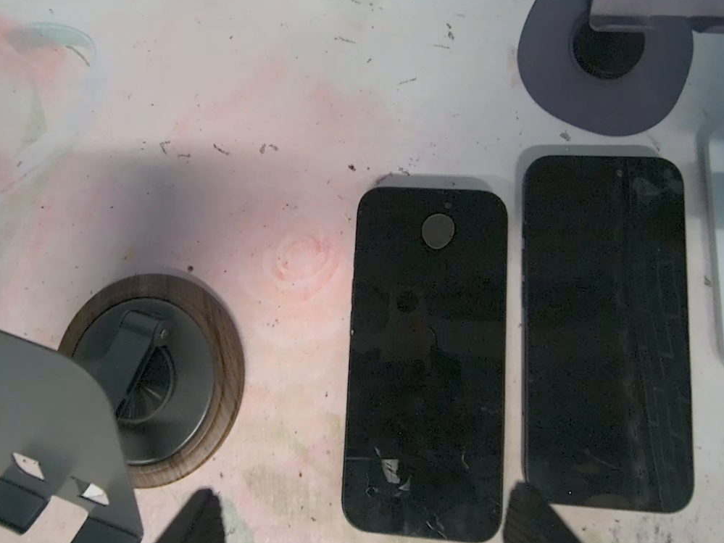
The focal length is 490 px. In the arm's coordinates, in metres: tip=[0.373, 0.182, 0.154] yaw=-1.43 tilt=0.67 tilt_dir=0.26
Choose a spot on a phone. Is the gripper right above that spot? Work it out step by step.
Phone: at (425, 397)
Going straight down, the gripper lands at: (379, 405)
Error right in the image ≈ 0.021 m
Error up in the image ≈ 0.003 m
Image right, in the arm's axes = (cos(yaw), sin(yaw)) = (cos(-1.43), sin(-1.43)) = (0.140, -0.990)
Image up, in the arm's axes = (-sin(yaw), cos(yaw)) = (0.990, 0.140)
Move = error right · image right + error up · image up = 0.021 · (0.140, -0.990) + 0.003 · (0.990, 0.140) = (0.006, -0.020) m
New position = tip + move = (0.373, 0.182) + (0.006, -0.020) = (0.379, 0.162) m
Length of the move = √(0.006² + (-0.020)²) = 0.021 m
Lined up (within 0.02 m)? 0.021 ≥ 0.02, so no
